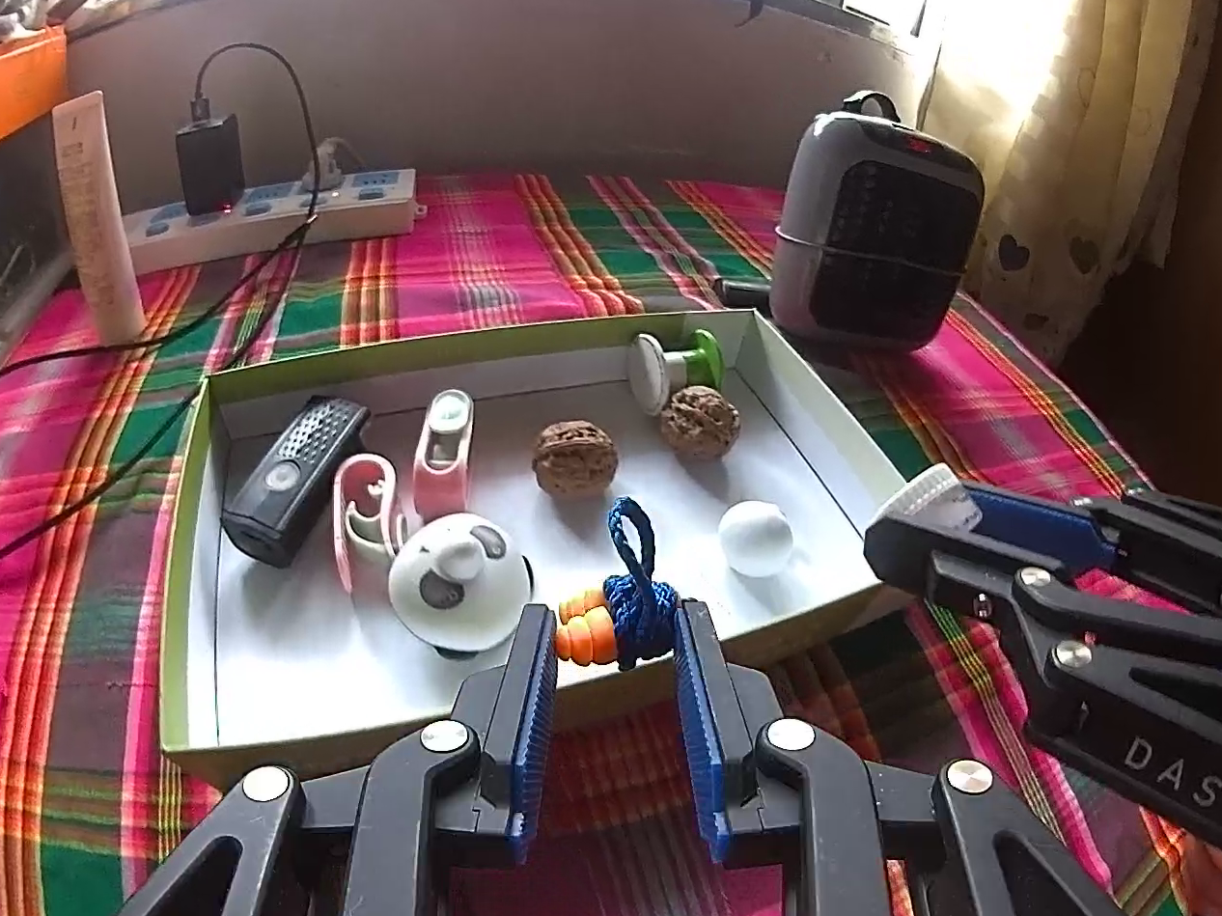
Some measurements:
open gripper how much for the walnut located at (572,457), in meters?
About 0.030 meters.
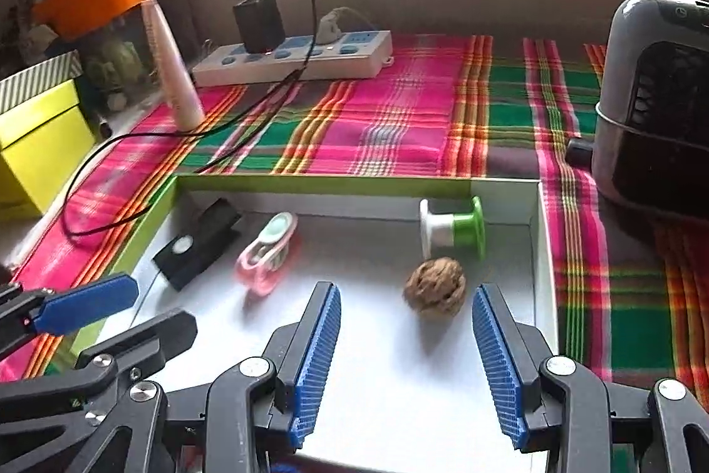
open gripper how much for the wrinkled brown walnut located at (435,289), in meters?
About 0.027 meters.
